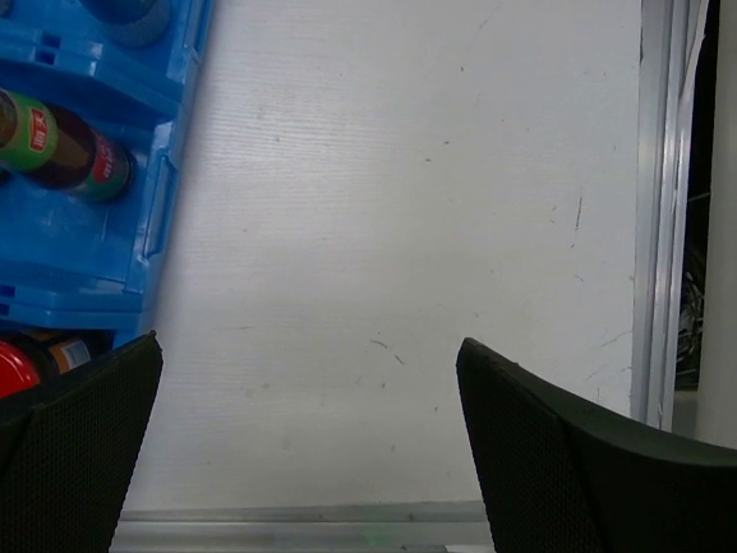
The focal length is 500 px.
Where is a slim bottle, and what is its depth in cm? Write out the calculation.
Location: (35, 138)
Edges: (5, 167), (36, 99)
Apparent span = sqrt((36 - 5)^2 + (167 - 99)^2) = 75 px
Real span ≈ 4.0 cm
Depth = focal length * real span / apparent span = 500 * 4.0 / 75 = 26.7 cm
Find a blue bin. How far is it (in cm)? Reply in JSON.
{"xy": [19, 253], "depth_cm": 40.2}
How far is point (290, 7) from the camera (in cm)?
41.1
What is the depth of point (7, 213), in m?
0.400
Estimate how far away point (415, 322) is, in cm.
43.2
